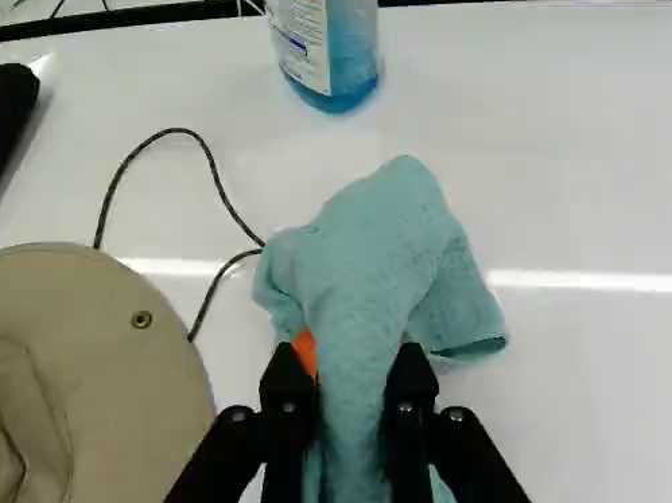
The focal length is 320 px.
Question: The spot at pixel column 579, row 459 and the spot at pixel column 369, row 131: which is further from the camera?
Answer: The spot at pixel column 369, row 131

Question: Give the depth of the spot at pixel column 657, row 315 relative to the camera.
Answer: 19.3 cm

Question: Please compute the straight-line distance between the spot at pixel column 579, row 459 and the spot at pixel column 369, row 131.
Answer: 27.2 cm

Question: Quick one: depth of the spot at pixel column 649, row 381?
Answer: 17.6 cm

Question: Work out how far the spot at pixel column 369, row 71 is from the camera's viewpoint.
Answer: 27.9 cm

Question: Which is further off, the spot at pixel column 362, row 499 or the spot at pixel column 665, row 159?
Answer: The spot at pixel column 665, row 159

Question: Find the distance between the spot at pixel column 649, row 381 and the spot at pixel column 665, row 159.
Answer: 17.9 cm

